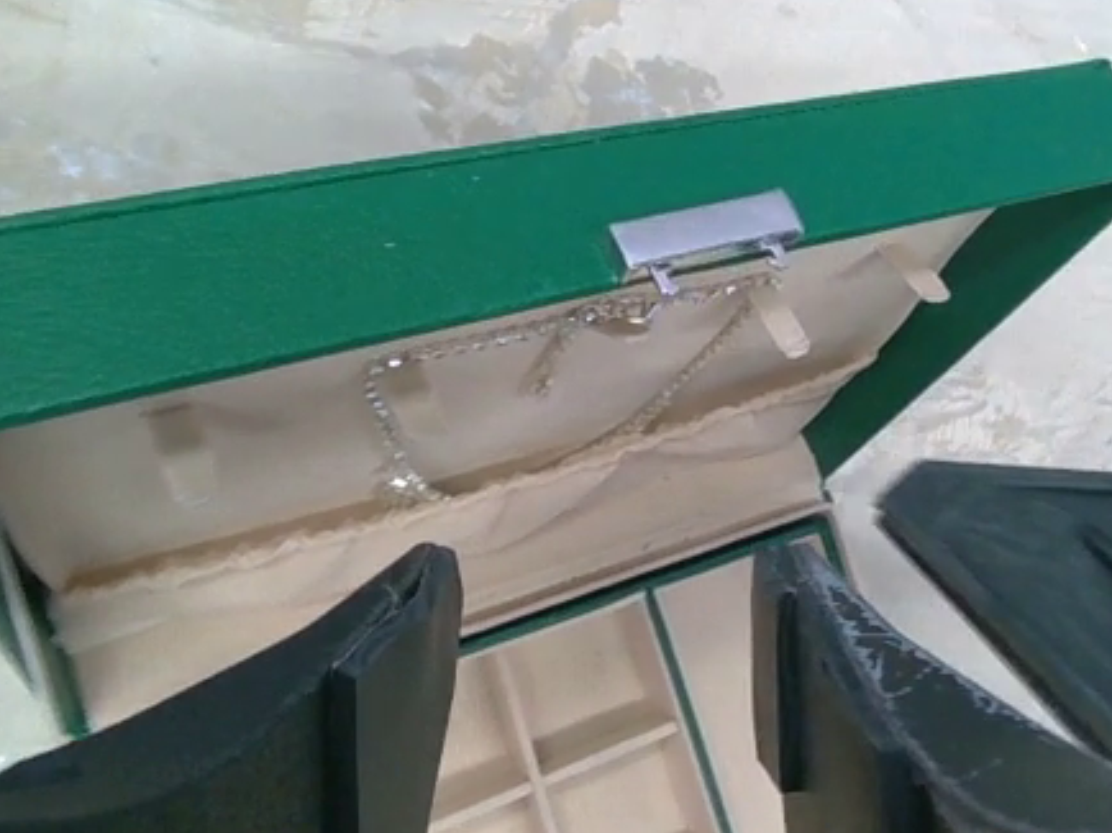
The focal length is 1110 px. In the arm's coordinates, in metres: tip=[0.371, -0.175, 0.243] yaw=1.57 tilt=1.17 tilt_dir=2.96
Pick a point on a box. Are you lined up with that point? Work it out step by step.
Box: at (544, 352)
Going straight down, the gripper lands at: (361, 660)
Offset right in the image ~ 0.007 m
Offset up in the image ~ 0.051 m
Image right, in the arm's axes = (cos(yaw), sin(yaw)) = (cos(1.57), sin(1.57)) = (0.001, 1.000)
Image up, in the arm's axes = (-sin(yaw), cos(yaw)) = (-1.000, 0.001)
Move = offset right * image right + offset up * image up = 0.007 * (0.001, 1.000) + 0.051 * (-1.000, 0.001) = (-0.051, 0.007) m
Goal = tip + move = (0.371, -0.175) + (-0.051, 0.007) = (0.320, -0.168) m
Distance to move = sqrt((-0.051)**2 + 0.007**2) = 0.051 m
Lined up (within 0.02 m)? 0.051 >= 0.02, so no
